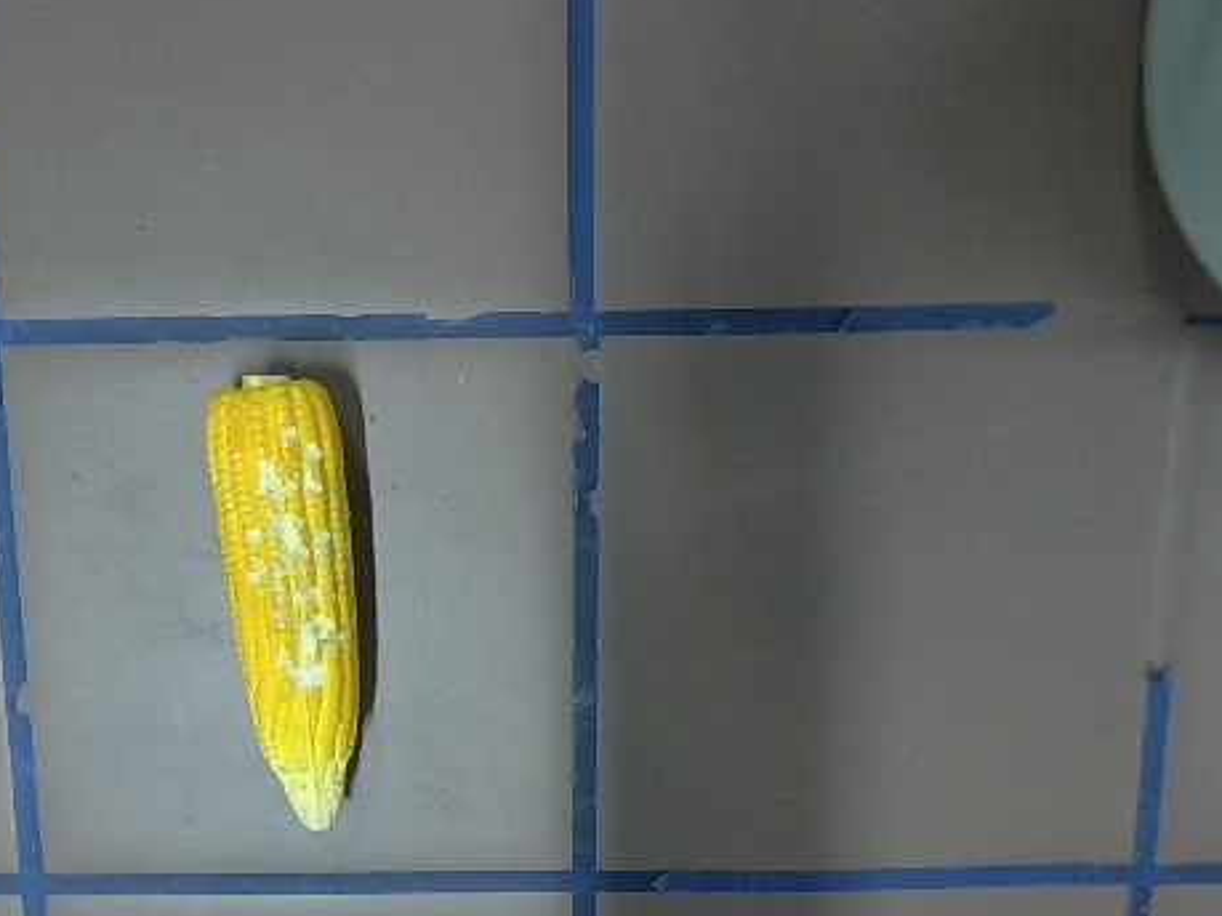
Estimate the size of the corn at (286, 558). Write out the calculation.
Real size ≈ 18.2 cm
Endpoints: (266, 377), (316, 829)
Size in pixels = √((316 − 266)² + (829 − 377)²) = 455 px
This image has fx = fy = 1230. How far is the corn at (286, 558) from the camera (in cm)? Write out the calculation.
Distance = focal length × real size / size in pixels = 1230 × 18.2 / 455 = 49.2 cm
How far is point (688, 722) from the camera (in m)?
0.516
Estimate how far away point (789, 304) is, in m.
0.482
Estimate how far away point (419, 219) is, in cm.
47.7
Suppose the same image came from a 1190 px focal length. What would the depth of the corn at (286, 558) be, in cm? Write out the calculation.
Distance = focal length × real size / size in pixels = 1190 × 18.2 / 455 = 47.6 cm
